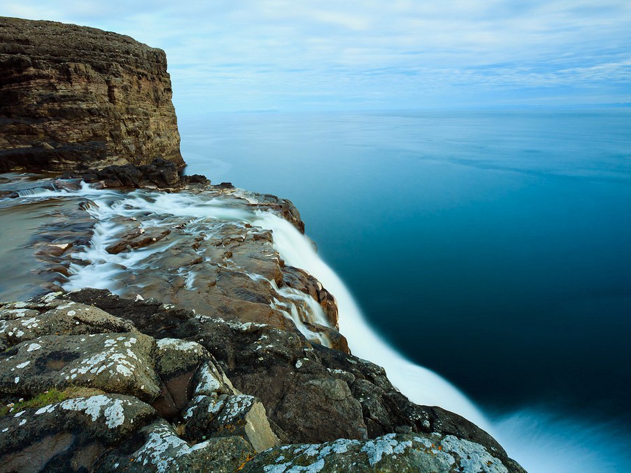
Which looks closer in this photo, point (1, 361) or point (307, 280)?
point (1, 361)

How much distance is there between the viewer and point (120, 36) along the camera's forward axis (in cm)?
3028

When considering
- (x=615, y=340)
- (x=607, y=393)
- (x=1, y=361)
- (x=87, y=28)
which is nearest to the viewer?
(x=1, y=361)

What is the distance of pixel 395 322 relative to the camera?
1465 cm

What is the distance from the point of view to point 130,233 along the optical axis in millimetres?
12267

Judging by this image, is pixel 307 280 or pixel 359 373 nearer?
pixel 359 373

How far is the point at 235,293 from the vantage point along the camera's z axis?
8.77 metres

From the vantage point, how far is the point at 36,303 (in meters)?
4.92

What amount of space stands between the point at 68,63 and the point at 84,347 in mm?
26547

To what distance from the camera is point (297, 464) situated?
271 centimetres

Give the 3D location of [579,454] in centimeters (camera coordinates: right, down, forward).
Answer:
(640, 531, 939)

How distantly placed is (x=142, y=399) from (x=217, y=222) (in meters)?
11.4

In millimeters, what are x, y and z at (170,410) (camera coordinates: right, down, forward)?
(-1327, 1591, 3396)

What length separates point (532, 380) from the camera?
1185 centimetres

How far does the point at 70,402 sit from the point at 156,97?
34332 millimetres

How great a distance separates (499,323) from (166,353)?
1390 cm

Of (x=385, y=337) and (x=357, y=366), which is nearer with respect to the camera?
(x=357, y=366)

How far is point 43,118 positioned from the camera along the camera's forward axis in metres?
22.8

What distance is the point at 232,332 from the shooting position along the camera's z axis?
17.3ft

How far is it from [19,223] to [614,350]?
20.4 m

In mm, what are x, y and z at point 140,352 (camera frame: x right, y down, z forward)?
(-1798, 1187, 3793)

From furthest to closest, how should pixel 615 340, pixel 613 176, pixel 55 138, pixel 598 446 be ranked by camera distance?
pixel 613 176, pixel 55 138, pixel 615 340, pixel 598 446

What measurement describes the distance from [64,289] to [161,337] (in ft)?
17.1
